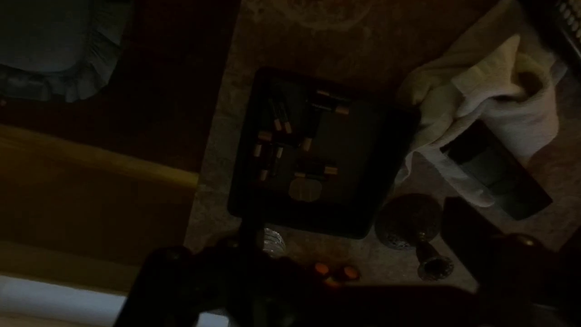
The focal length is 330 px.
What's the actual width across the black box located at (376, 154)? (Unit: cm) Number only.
18

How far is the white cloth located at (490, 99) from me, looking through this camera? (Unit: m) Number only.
0.32

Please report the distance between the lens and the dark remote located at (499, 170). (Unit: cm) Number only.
38

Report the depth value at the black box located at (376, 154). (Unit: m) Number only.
0.40

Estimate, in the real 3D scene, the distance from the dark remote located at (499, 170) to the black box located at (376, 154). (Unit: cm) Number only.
14

